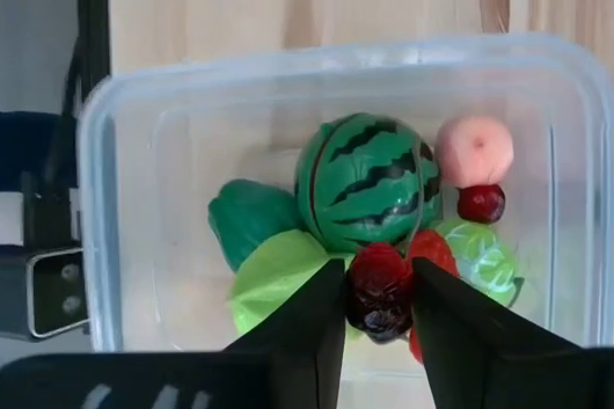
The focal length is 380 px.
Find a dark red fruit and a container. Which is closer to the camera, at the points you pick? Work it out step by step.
Dark red fruit: at (482, 201), depth ≈ 16.9 cm
Container: at (191, 126), depth ≈ 20.7 cm
Comparison: 16.9 < 20.7
Closer to the camera: dark red fruit
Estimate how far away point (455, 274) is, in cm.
13.9
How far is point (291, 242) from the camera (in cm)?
14.4
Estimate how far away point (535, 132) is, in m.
0.182
